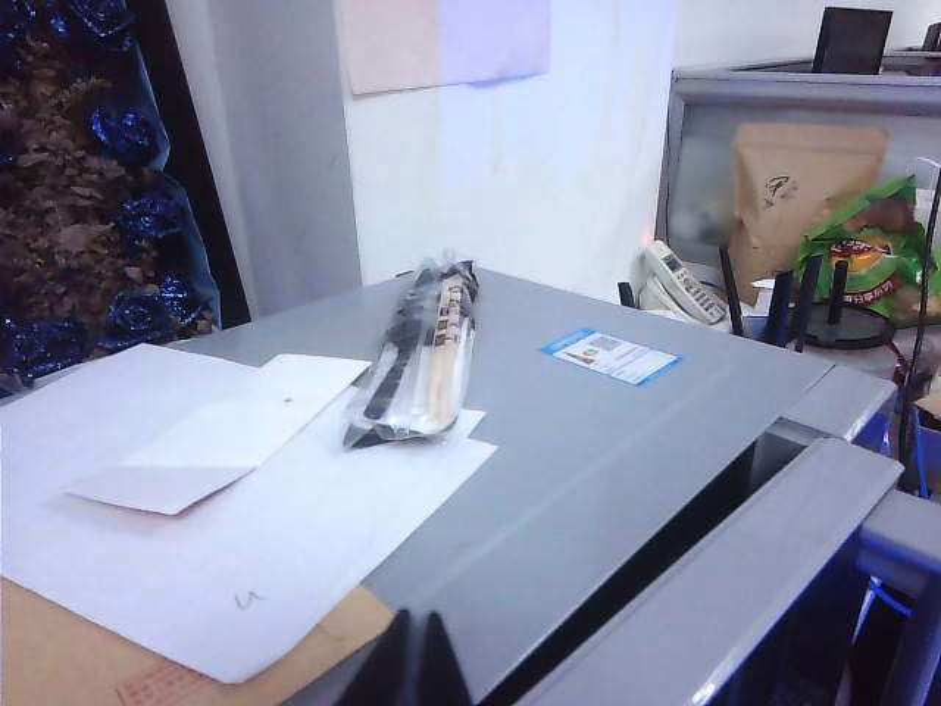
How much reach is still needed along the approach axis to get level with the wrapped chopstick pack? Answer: 22.7 cm
